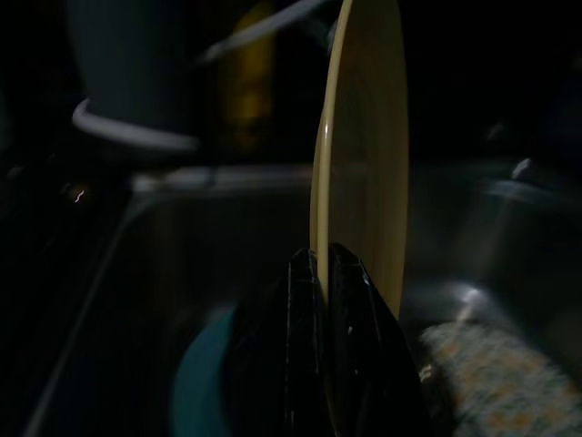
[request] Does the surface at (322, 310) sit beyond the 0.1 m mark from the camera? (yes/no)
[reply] No
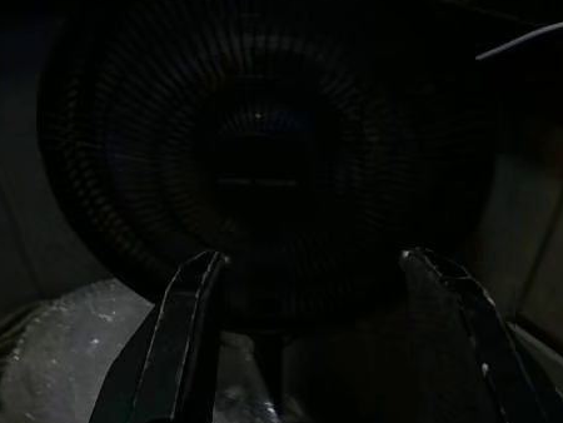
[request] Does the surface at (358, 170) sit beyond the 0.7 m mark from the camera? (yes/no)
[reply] No
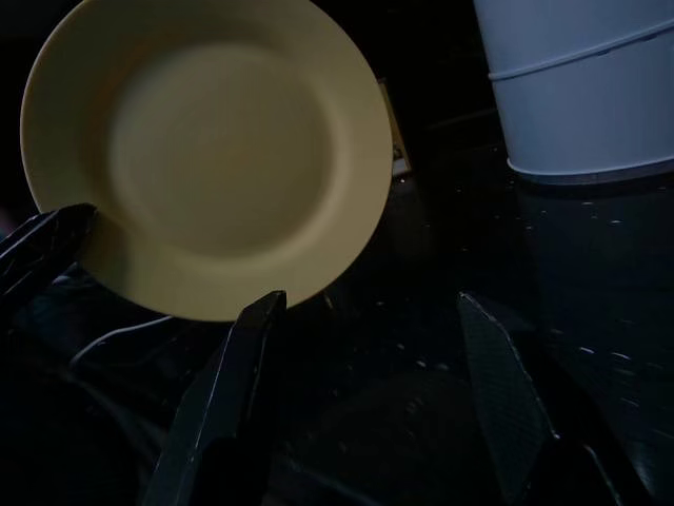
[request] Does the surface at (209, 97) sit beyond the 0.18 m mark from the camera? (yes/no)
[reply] Yes
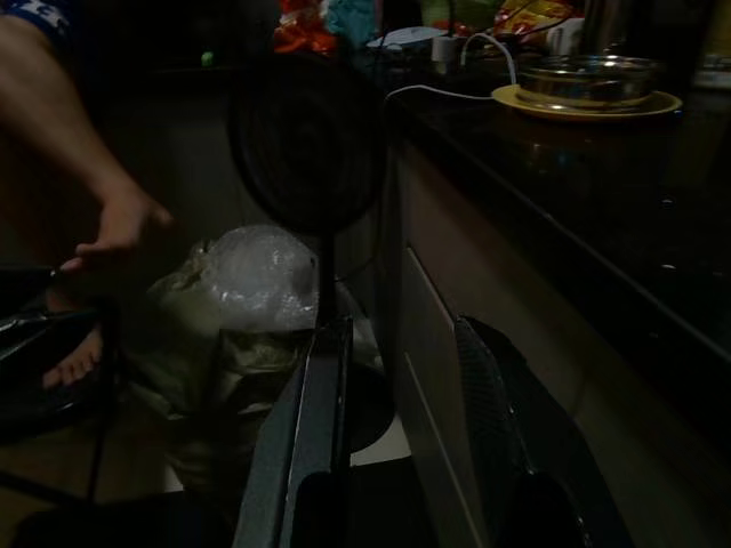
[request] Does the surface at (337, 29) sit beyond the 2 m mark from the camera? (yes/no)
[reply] No
